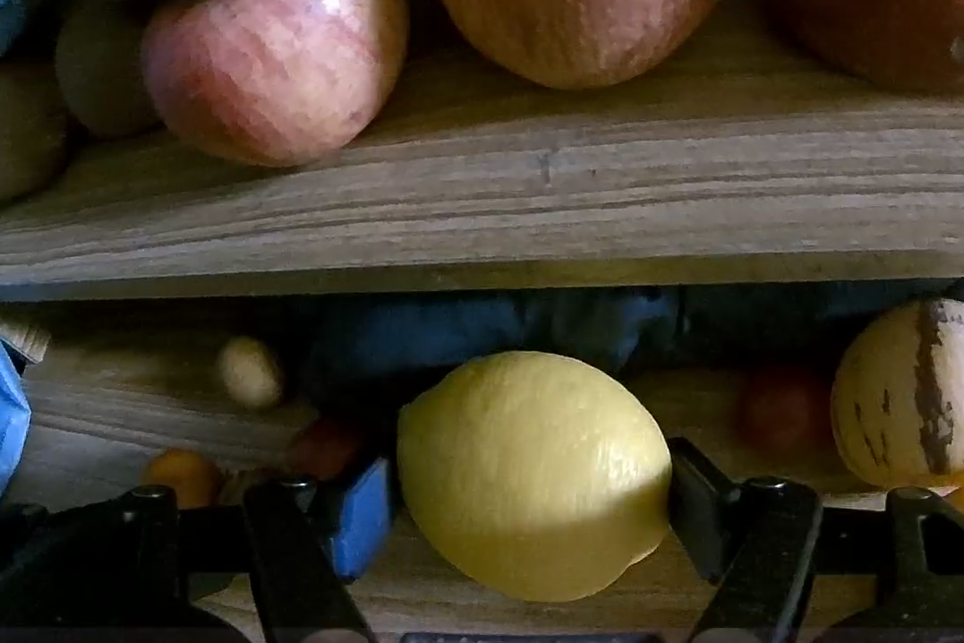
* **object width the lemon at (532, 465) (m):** 0.048
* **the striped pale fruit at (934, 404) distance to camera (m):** 0.117
